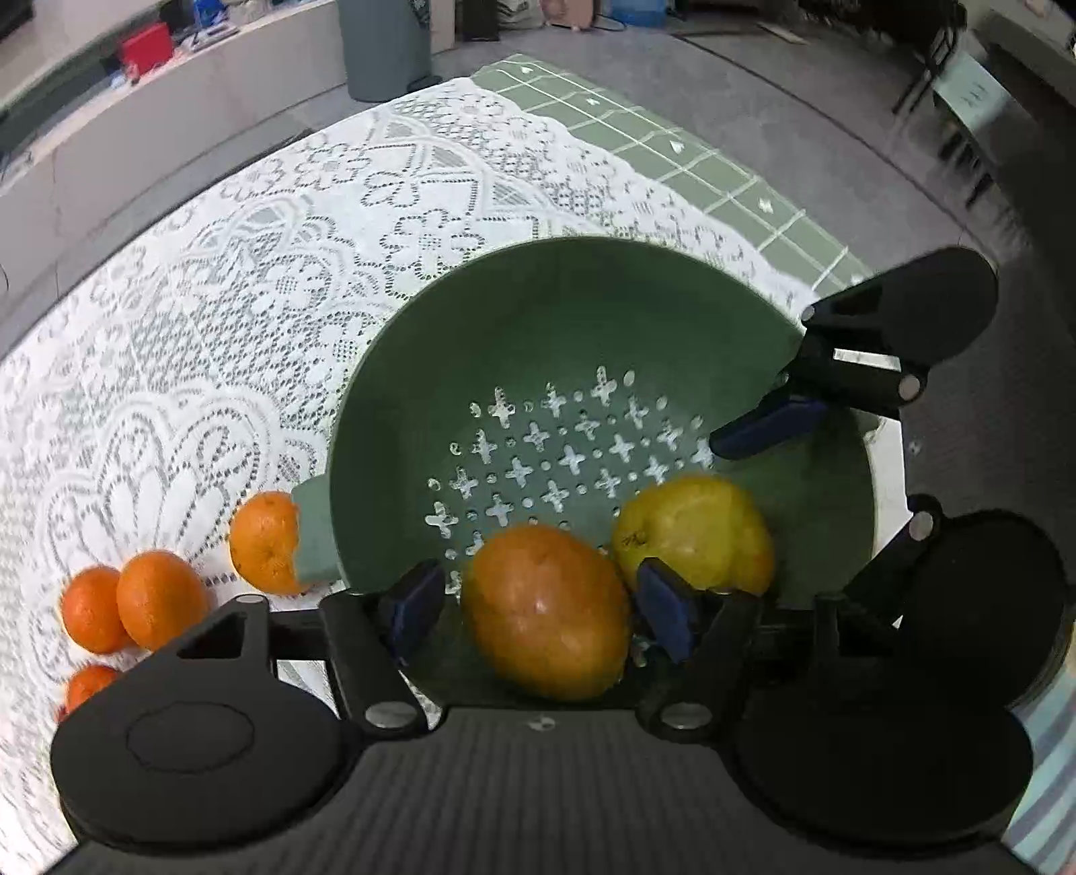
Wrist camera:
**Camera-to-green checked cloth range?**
15 in

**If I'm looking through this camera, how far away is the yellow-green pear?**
7 in

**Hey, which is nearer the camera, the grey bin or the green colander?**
the green colander

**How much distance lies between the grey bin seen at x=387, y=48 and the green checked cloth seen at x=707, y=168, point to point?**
45 in

